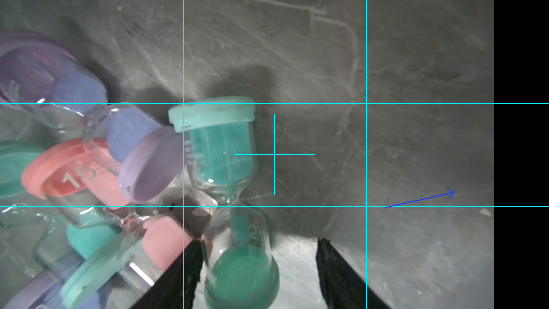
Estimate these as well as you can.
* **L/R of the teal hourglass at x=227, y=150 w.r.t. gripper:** left
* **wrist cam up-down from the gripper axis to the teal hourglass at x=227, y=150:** 1.9 inches up
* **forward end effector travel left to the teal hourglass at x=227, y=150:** 0.8 inches
